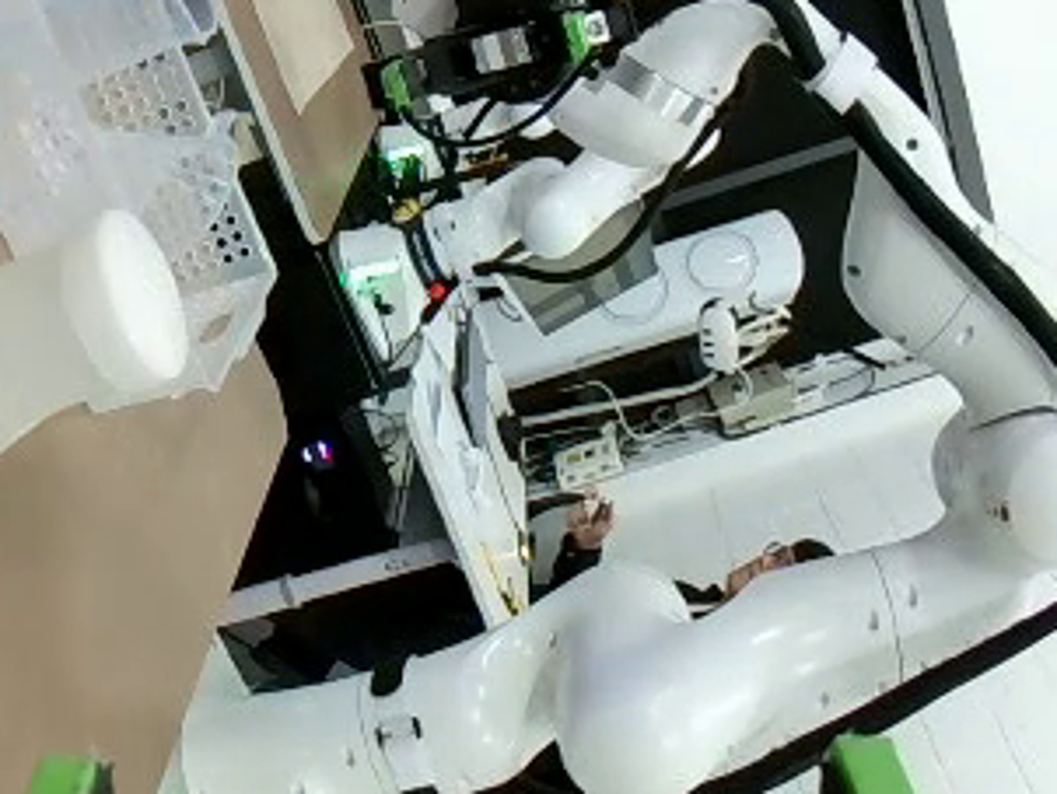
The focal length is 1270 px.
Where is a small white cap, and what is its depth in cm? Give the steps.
Location: (117, 285)
Opposite edges: (88, 228), (164, 382)
Span in pixels = sqrt((164 - 88)^2 + (382 - 228)^2) = 172 px
Actual span ≈ 4.8 cm
Depth = focal length * actual span / span in pixels = 1270 * 4.8 / 172 = 35.4 cm
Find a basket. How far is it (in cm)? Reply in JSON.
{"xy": [47, 47], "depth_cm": 58.4}
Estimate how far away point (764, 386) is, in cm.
501.1
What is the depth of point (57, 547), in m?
0.595
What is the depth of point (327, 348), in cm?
200.5
